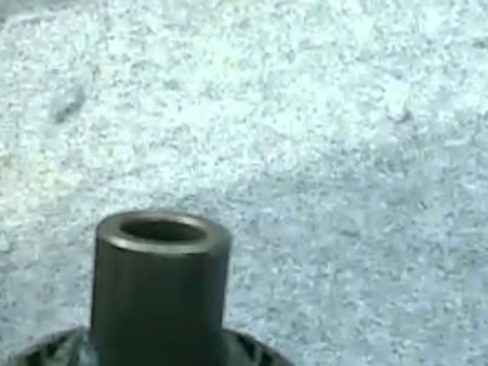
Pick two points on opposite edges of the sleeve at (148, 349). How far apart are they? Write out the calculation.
True size: about 1.8 cm
Edge pixels: (96, 352), (225, 347)
Size in the image = sqrt((225 - 96)^2 + (352 - 347)^2) = 129 px
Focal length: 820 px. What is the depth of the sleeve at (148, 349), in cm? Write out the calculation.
Distance = focal length * true size / size in the image = 820 * 1.8 / 129 = 11.4 cm
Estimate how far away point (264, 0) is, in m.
0.274
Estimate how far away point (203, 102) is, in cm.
25.3
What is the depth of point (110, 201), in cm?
23.5
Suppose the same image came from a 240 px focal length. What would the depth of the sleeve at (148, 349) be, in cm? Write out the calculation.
Distance = focal length * true size / size in the image = 240 * 1.8 / 129 = 3.3 cm
